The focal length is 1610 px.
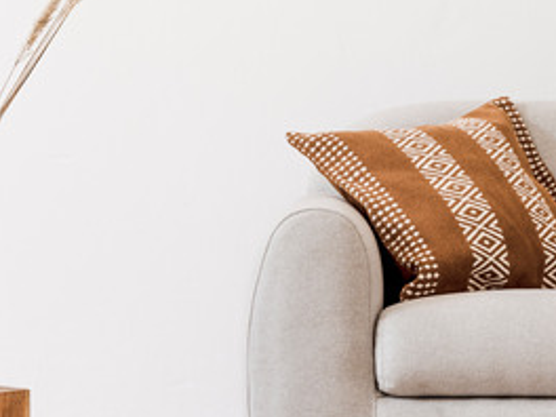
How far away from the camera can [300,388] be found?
2.60 meters

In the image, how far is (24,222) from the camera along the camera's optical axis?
145 inches

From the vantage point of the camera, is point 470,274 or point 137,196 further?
point 137,196

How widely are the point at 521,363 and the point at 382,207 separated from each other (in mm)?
414

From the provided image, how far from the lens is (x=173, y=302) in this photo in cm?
367

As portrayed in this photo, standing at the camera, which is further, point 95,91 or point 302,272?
point 95,91

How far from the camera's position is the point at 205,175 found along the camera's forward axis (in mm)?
3672

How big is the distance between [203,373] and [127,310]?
223mm

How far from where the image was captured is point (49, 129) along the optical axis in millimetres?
3695

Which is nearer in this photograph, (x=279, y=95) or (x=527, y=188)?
(x=527, y=188)

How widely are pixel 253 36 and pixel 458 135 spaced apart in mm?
767

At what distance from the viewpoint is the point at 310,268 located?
103 inches

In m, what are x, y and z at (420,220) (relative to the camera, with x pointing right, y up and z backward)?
(0.25, -0.02, -2.79)

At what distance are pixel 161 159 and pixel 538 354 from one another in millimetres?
1374

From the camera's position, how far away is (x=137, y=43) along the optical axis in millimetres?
3688

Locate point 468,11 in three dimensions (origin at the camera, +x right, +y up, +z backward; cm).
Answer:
(44, 45, -366)

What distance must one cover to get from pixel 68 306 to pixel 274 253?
3.80 ft

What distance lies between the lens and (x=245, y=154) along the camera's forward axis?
3669 millimetres

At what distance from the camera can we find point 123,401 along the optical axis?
12.0ft

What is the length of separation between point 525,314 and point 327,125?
1192 millimetres

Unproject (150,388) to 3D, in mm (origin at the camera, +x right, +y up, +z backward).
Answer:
(-285, -405, -3663)
